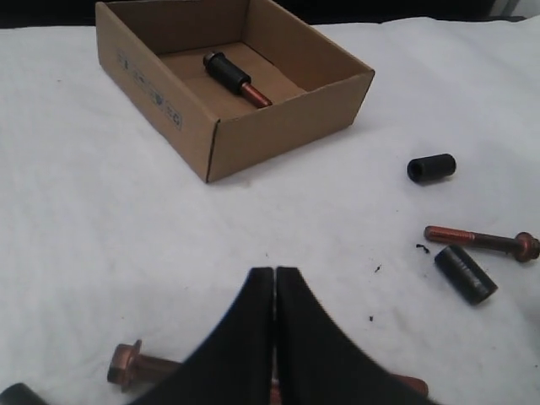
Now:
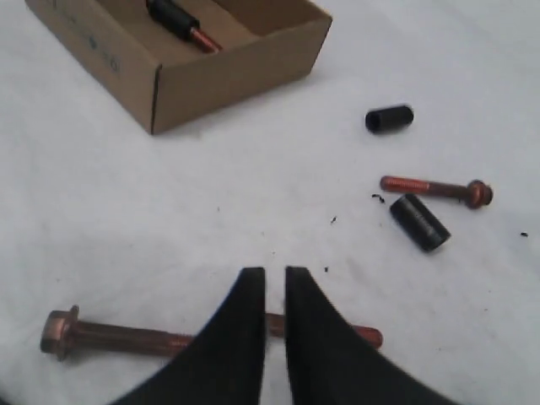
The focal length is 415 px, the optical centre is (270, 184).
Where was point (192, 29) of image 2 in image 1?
[244, 84]
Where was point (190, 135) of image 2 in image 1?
[240, 183]
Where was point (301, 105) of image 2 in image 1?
[345, 154]
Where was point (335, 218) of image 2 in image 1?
[379, 268]
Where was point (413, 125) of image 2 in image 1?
[456, 175]
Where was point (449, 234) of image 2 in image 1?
[496, 287]
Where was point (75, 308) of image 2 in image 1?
[139, 342]
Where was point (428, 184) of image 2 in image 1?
[473, 235]
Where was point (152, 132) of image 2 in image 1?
[207, 181]
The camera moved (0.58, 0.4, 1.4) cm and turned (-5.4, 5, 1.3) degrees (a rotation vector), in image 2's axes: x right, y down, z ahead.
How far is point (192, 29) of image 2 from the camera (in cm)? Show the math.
Same point in image 1: (244, 84)
Lens distortion: small
With the camera's turn undone = (244, 84) rotated by (5.4, -5, -1.3) degrees = (203, 41)
Shift in y = 41 − 29 = 12 px
Pixels from centre = 41 − 184 = -143 px
Depth = (focal length × move down − pixels from centre × move ahead) ÷ shift = (415 × 0.4 − (-143) × 1.4) ÷ 12 = (166 − (-200.2)) ÷ 12 = 366.2 ÷ 12 = 30.5 cm
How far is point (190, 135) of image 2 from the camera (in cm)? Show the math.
Same point in image 1: (240, 183)
Lens distortion: small
With the camera's turn undone = (240, 183) rotated by (5.4, -5, -1.3) degrees = (203, 145)
Shift in x = 203 − 190 = 13 px
Pixels from centre = 203 − 270 = -67 px
Depth = (focal length × move right − pixels from centre × move ahead) ÷ shift = (415 × 0.58 − (-67) × 1.4) ÷ 13 = (240.7 − (-93.8)) ÷ 13 = 334.5 ÷ 13 = 25.7 cm
